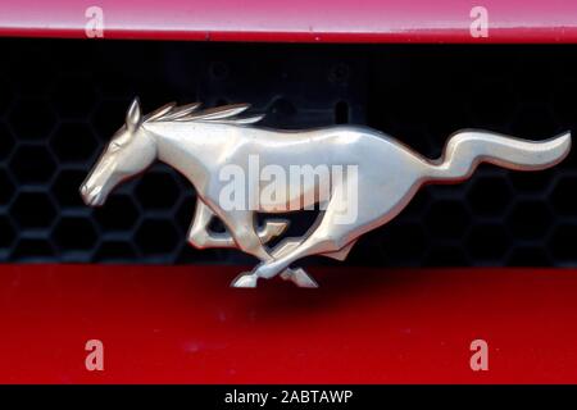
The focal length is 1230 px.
Compute the real length of the car badge. I need it in centimetres. Leave out the unit.
Answer:
20.5
Estimate how far from the lens the car badge is. I need it in centimetres. Leave out the unit.
Answer:
53.9
